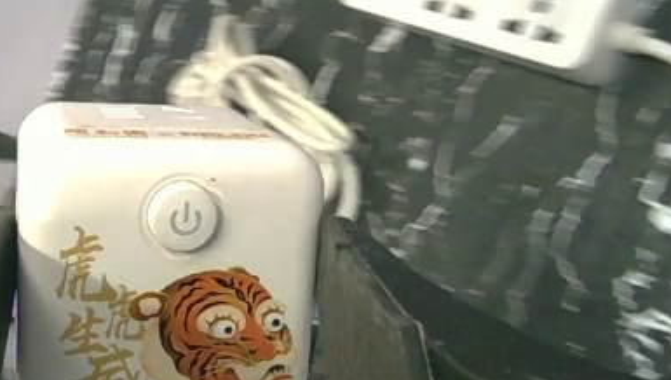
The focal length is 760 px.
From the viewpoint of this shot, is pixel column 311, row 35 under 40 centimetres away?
no
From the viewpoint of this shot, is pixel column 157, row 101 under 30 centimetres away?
no
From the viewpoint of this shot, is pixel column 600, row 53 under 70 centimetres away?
yes
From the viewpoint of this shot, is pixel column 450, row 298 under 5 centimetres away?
no
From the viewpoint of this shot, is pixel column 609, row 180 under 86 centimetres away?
yes
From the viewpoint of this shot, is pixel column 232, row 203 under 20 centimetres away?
yes
